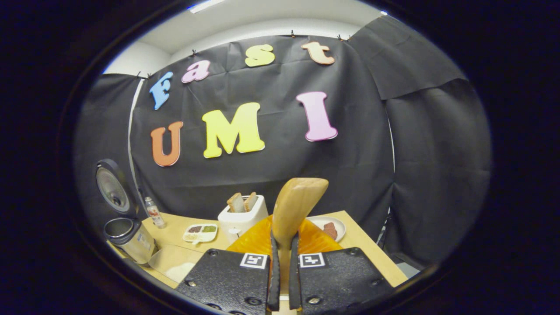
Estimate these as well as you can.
Quick check: how far is point x=198, y=249 from the wooden spoon at x=298, y=206 in centimeters? Answer: 53.6
Relative to the camera, is point x=365, y=184 nearer than the wooden spoon at x=298, y=206? Answer: no
Which has the larger depth value, point x=198, y=249 or point x=267, y=145? Answer: point x=267, y=145
which is nearer, point x=313, y=162 or point x=306, y=254 Answer: point x=306, y=254
depth from camera for point x=218, y=89
Report lengths in centimeters. Answer: 71.7
Tell me the distance from the viewpoint to point x=238, y=195. Report lengths in centimeters. Answer: 48.5
